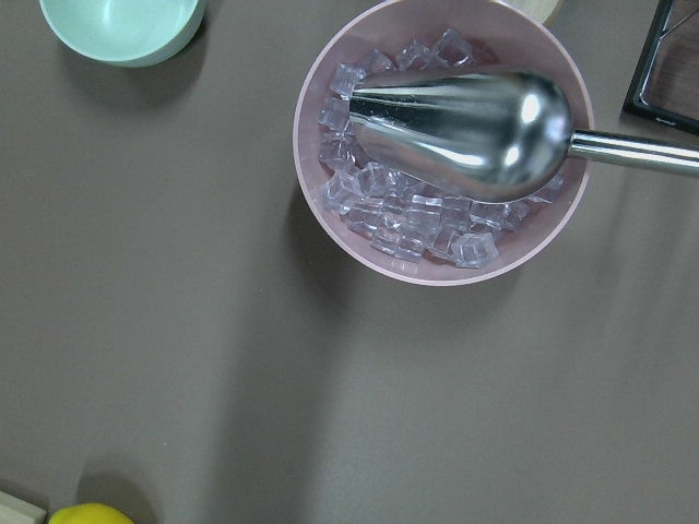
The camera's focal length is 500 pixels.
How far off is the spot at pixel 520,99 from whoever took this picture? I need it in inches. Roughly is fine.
12 in

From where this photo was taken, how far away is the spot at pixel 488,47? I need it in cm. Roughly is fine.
38 cm

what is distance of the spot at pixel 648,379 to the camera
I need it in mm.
417 mm

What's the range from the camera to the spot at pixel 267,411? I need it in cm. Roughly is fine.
43 cm

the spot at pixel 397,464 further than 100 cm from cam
no

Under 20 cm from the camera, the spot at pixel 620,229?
no

